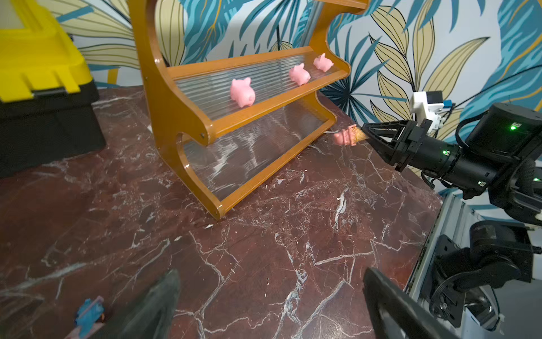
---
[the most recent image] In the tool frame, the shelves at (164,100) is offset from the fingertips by six inches left, two inches up and eight inches forward.
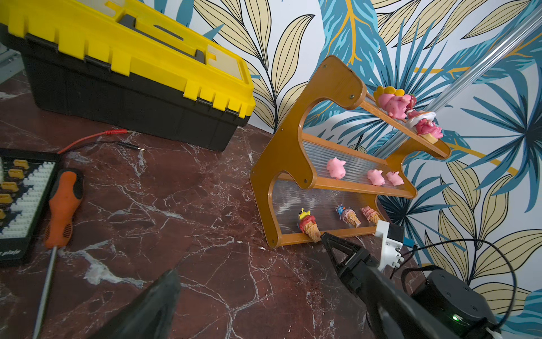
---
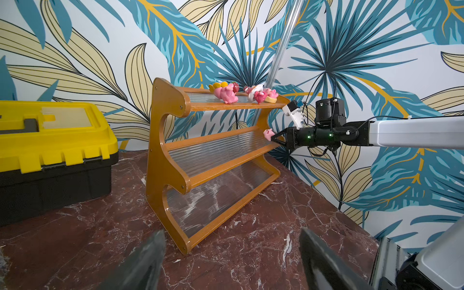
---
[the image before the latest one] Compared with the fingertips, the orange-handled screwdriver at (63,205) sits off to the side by ten inches left.
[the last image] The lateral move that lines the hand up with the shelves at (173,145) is six inches left.
